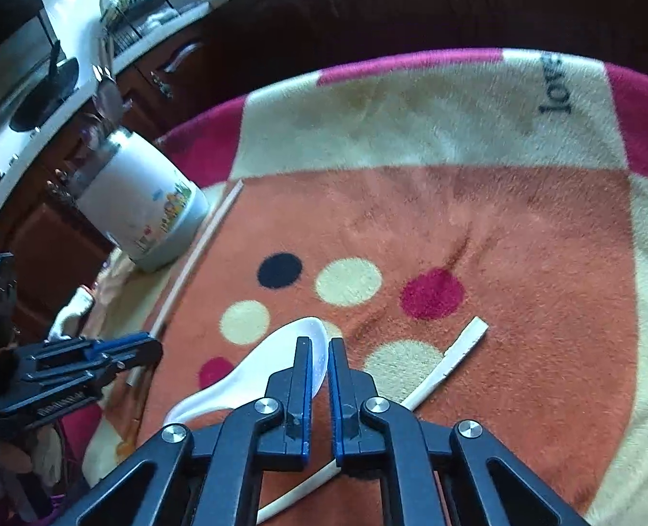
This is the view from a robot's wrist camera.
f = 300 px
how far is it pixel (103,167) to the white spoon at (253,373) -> Approx. 20.7 centimetres.
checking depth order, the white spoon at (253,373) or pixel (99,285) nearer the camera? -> The white spoon at (253,373).
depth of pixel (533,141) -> Approx. 14.2 centimetres.
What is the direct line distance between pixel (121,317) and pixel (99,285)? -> Approx. 14.3 centimetres.
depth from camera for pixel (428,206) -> Approx. 17.0 centimetres.
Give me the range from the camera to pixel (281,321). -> Approx. 17.2 centimetres.
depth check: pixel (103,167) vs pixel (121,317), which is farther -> Pixel (121,317).
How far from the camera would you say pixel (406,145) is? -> Approx. 19.1 centimetres.
